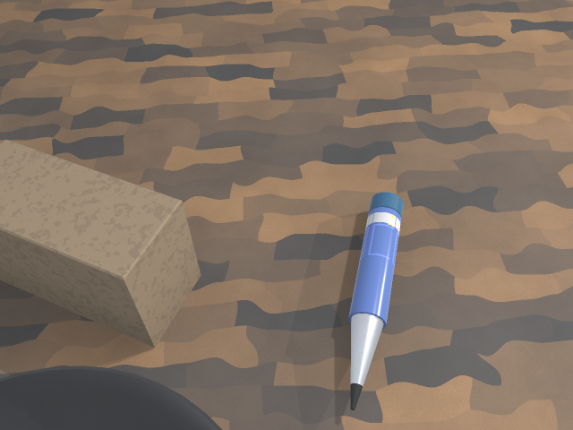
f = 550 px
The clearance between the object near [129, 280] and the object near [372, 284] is 8 centimeters.
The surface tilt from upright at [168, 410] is 14 deg.
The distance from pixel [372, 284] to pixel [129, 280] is 12 centimeters.
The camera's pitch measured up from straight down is 39 deg.
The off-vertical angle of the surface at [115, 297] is 0 deg.
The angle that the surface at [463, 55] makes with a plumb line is 90 deg.
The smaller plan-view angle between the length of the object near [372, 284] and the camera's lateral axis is 76 deg.
